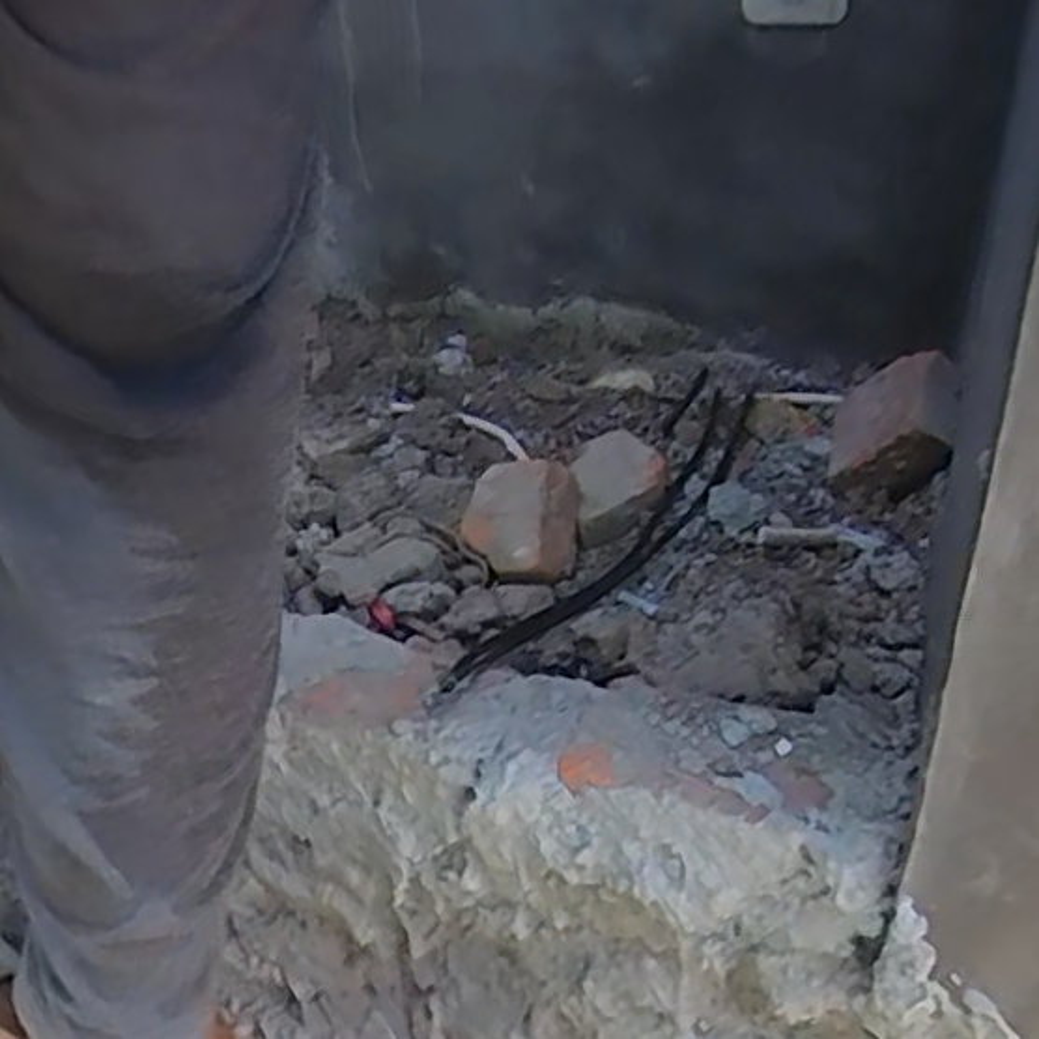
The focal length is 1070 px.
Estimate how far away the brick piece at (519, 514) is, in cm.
80.1
